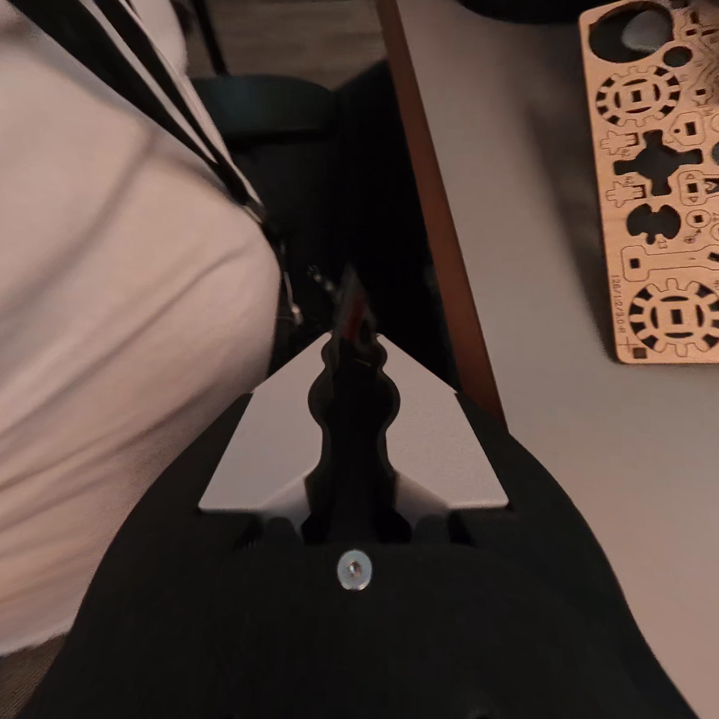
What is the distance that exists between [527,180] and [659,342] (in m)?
0.093

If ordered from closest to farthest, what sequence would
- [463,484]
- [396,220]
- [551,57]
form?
[463,484]
[551,57]
[396,220]

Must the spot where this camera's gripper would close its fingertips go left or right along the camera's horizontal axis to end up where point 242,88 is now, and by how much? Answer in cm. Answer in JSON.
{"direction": "left", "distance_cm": 12.1}

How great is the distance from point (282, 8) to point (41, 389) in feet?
7.065

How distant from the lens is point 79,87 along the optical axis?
0.391ft

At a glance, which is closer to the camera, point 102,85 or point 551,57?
point 102,85

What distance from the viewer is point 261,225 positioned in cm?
18.4

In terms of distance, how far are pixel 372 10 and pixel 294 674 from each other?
2.171 m

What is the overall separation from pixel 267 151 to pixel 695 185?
32.7 cm

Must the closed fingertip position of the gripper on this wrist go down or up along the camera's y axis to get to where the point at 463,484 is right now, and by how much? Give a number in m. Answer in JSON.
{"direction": "down", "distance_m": 0.041}

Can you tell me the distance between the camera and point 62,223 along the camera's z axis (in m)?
0.108

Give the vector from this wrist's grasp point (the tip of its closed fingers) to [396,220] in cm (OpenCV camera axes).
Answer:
(3.8, -12.1, 13.9)

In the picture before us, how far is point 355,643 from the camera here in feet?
0.139

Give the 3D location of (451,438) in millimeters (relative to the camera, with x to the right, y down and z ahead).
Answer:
(24, 21, 79)

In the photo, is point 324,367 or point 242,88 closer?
point 324,367

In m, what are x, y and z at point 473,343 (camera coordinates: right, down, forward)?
(0.048, -0.007, 0.126)

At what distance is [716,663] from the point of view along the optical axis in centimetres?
8.9

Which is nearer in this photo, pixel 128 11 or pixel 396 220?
pixel 128 11

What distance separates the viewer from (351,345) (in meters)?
0.250

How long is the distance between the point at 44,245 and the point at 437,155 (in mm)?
167

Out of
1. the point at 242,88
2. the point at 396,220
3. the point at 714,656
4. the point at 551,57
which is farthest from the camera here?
the point at 242,88

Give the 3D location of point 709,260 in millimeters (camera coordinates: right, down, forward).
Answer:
(132, -37, 113)

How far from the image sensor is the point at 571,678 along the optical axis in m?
0.040

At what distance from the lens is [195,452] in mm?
76

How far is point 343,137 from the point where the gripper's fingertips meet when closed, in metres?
0.267

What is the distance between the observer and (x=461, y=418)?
85mm

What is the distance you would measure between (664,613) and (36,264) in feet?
0.754
